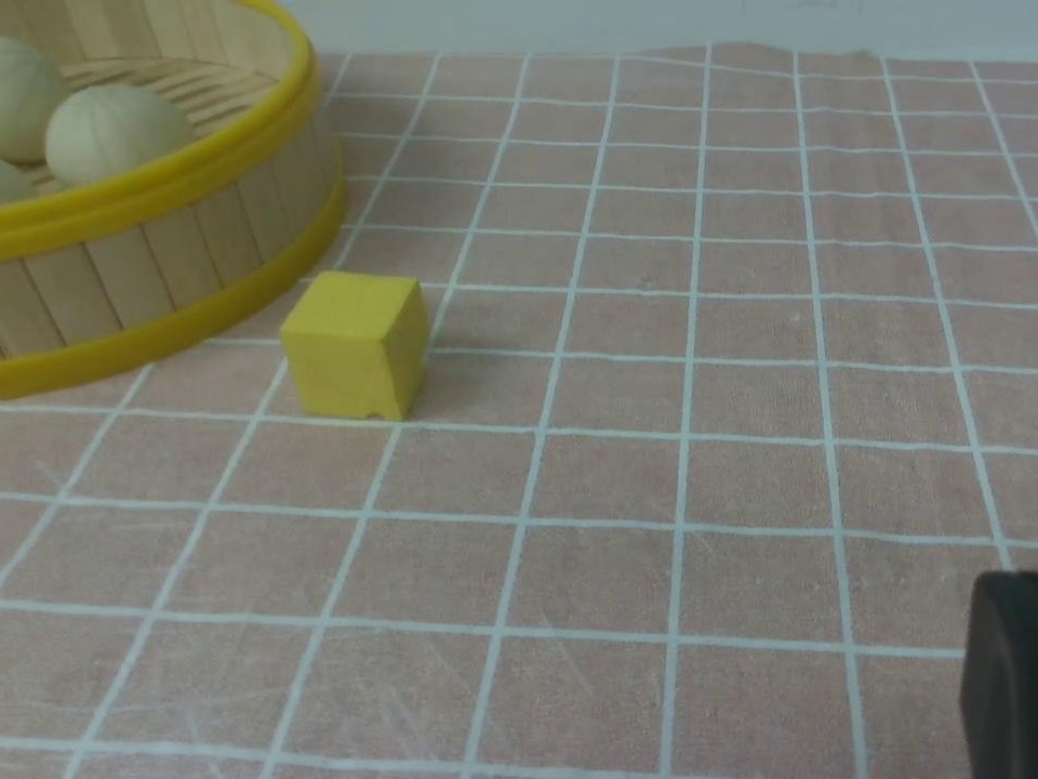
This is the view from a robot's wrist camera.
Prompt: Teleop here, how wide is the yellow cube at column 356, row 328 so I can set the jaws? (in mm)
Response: Just about 47 mm.

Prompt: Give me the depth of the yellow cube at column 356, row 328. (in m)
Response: It's about 0.318 m away.

